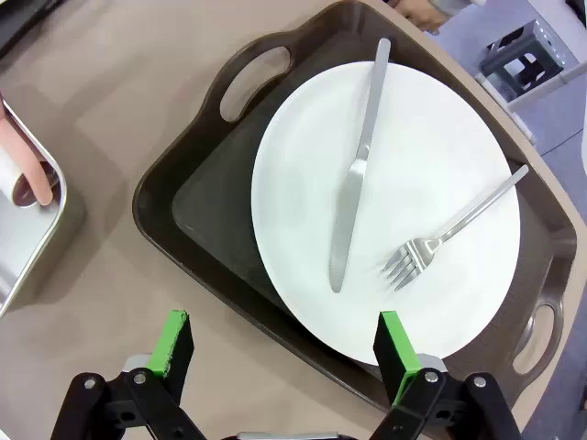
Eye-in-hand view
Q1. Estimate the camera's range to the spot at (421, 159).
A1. About 10.4 in

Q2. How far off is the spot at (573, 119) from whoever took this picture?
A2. About 60.5 in

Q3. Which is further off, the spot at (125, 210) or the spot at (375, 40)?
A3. The spot at (375, 40)

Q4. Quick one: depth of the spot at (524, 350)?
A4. About 11.4 in

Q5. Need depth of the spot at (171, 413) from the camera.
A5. About 3.1 in

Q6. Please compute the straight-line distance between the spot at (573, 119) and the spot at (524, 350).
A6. About 85.3 in

